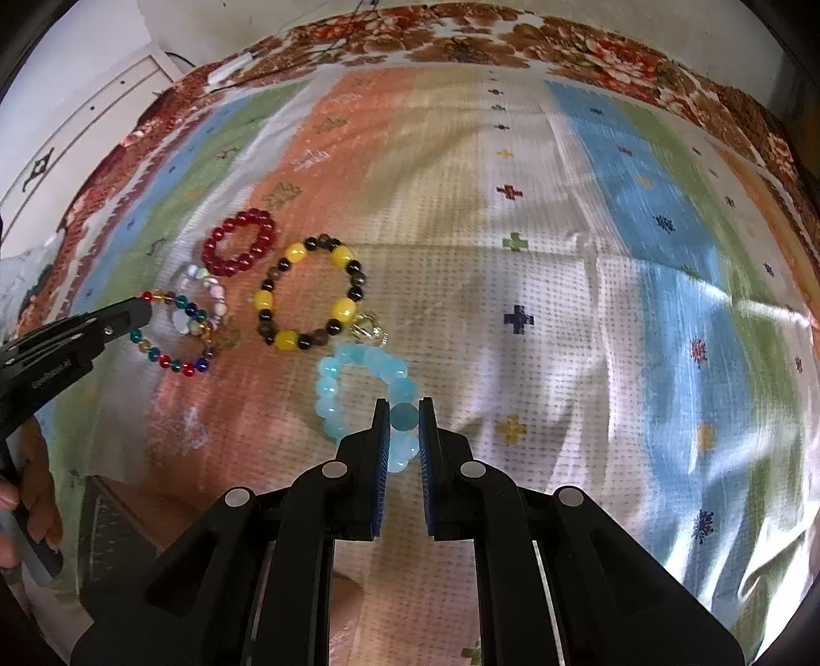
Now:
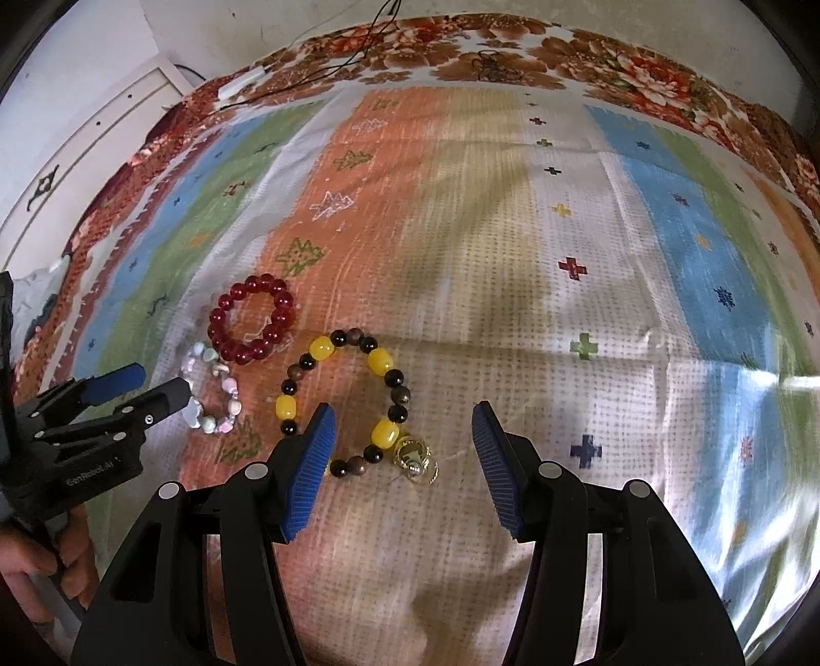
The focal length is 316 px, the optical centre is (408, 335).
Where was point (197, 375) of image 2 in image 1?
[189, 292]
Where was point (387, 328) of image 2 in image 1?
[350, 236]
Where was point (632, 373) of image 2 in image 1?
[560, 262]
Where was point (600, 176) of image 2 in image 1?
[545, 130]
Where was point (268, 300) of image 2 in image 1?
[254, 229]
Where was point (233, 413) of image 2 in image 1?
[219, 314]
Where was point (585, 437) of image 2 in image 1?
[516, 307]
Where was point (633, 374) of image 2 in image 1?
[561, 263]
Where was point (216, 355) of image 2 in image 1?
[207, 273]
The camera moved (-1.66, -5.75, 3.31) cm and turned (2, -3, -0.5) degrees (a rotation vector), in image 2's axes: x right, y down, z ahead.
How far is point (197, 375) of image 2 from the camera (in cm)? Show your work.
Match in image 1: (189, 292)
Lens distortion: too large to triangulate
Depth ~ 18.5 cm
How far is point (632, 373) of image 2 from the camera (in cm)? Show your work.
Match in image 1: (560, 262)
Lens distortion: too large to triangulate
Depth ~ 14.0 cm
